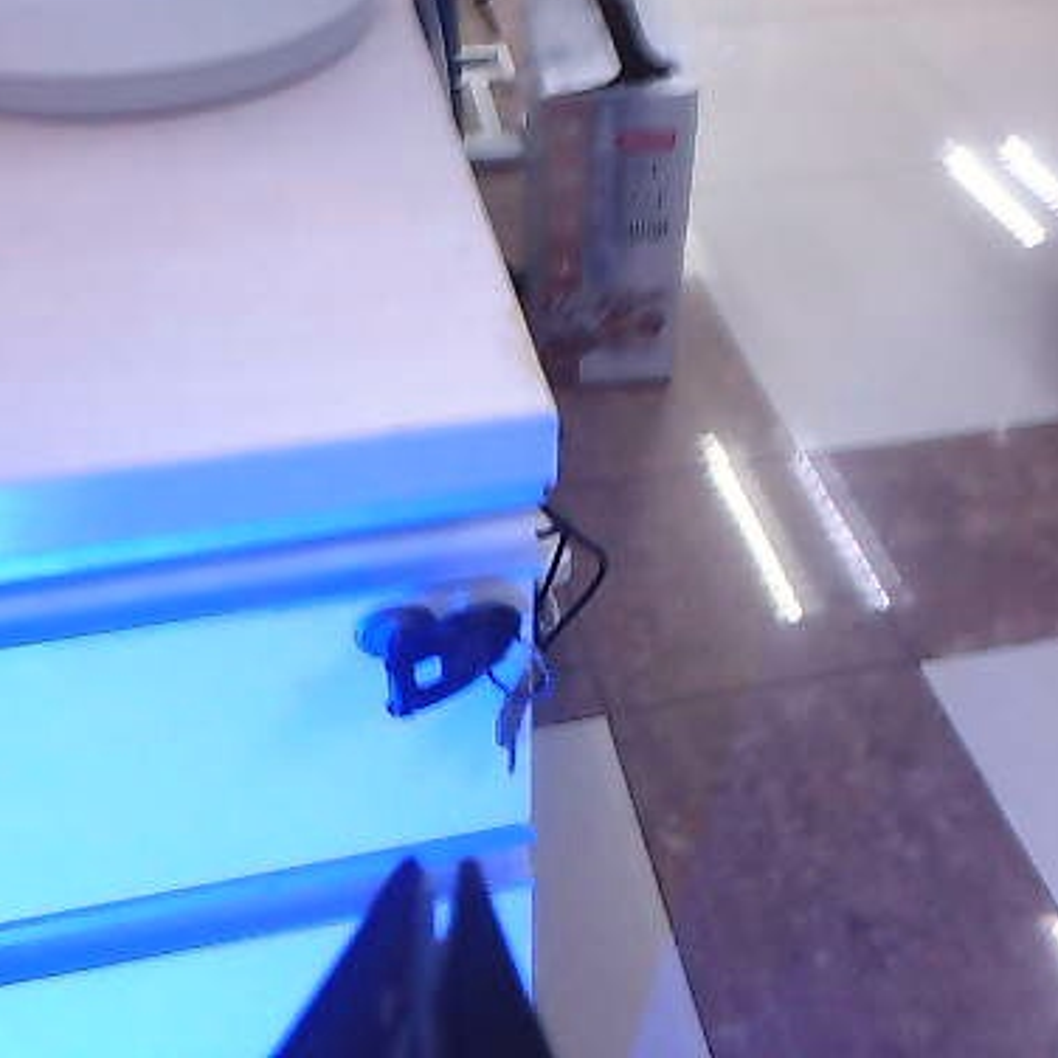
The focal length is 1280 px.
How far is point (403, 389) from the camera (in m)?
0.339
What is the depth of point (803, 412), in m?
1.531
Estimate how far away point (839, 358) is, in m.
1.614
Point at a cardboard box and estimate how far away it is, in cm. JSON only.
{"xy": [609, 88], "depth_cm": 133.8}
